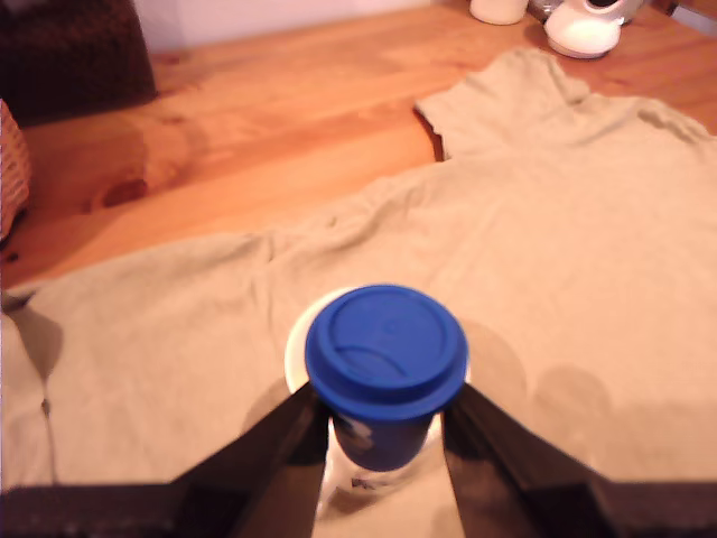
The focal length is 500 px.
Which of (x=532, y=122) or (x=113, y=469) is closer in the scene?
(x=113, y=469)

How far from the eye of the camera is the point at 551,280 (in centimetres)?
35.8

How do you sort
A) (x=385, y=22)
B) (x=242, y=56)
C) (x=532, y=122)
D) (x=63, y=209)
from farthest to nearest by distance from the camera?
(x=385, y=22) → (x=242, y=56) → (x=532, y=122) → (x=63, y=209)

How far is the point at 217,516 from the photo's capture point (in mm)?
61

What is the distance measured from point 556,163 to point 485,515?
408 mm

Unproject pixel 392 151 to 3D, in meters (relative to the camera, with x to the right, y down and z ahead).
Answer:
(0.028, -0.109, 0.451)

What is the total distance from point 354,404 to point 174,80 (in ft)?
1.65

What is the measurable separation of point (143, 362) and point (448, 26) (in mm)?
531

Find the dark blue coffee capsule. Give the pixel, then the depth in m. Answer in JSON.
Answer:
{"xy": [387, 353], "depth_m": 0.105}

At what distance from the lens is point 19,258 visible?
0.35 meters

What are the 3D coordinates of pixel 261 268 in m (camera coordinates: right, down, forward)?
(-0.069, -0.004, 0.346)

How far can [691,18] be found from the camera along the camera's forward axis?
73.5 cm

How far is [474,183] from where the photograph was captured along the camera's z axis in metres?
0.42

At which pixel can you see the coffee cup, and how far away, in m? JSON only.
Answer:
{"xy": [295, 355], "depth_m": 0.226}

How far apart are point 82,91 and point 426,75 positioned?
0.33m

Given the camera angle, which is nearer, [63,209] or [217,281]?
[217,281]

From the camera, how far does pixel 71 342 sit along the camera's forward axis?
0.31 metres

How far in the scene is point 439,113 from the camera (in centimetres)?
48.4

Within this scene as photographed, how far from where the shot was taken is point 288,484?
0.291 feet
